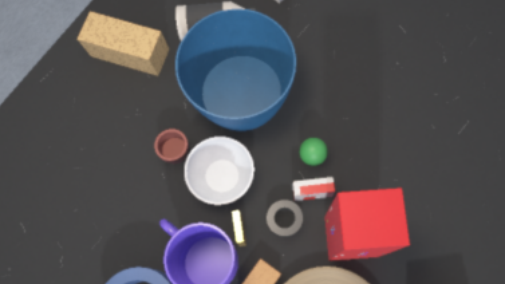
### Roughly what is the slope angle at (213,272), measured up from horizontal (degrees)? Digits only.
0

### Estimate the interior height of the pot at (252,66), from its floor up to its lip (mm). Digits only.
105

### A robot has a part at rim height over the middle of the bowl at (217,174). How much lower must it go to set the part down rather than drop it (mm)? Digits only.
37

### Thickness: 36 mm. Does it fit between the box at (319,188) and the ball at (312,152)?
No

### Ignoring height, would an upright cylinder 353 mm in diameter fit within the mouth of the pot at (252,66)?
No

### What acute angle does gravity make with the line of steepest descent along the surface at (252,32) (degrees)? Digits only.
10

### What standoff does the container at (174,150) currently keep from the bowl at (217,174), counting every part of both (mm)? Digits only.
13

